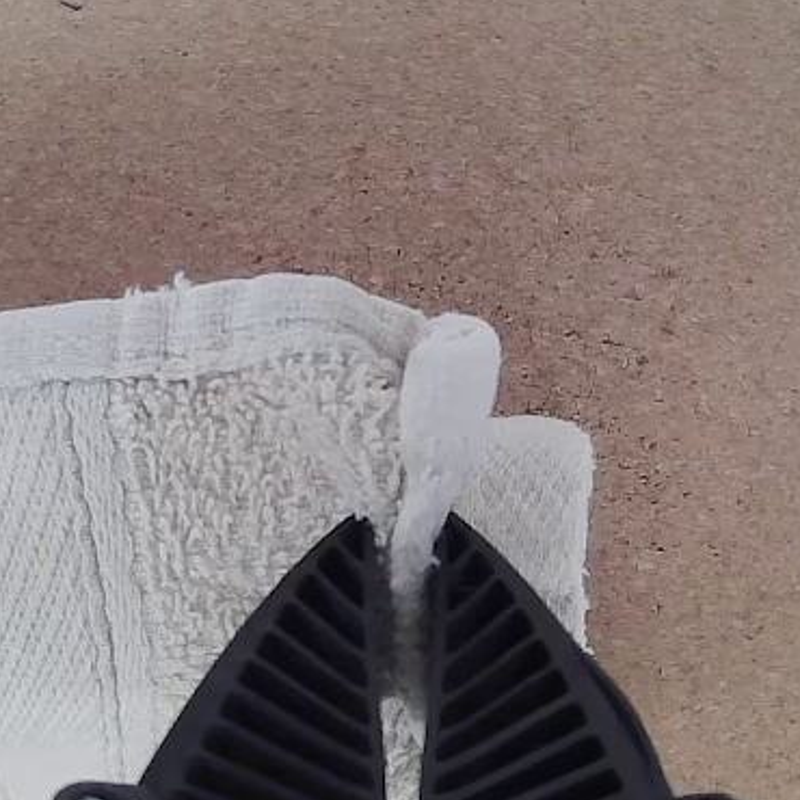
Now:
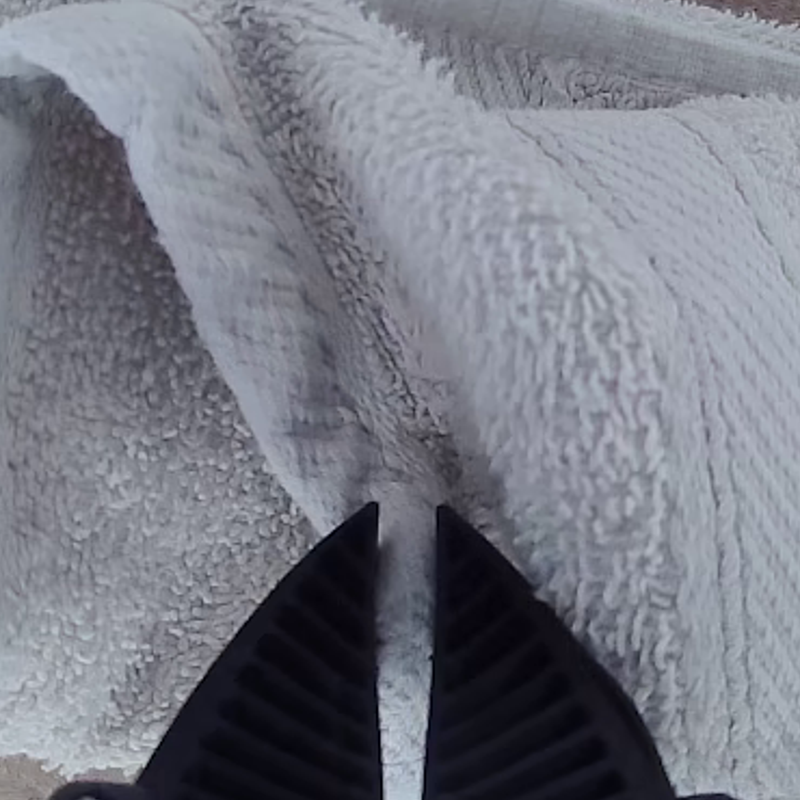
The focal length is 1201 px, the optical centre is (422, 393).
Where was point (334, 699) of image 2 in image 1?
on the gripper
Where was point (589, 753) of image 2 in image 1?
on the gripper
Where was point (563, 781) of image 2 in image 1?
on the gripper
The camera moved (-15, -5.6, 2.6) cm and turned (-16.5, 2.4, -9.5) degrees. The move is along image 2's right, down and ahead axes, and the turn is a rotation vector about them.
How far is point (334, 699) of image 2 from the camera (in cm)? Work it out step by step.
Same point in image 1: it moves with the camera, so can't triangulate
Depth by eye ≈ 10.7 cm
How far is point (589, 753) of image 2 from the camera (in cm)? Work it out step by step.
Same point in image 1: it moves with the camera, so can't triangulate
Depth by eye ≈ 10.1 cm
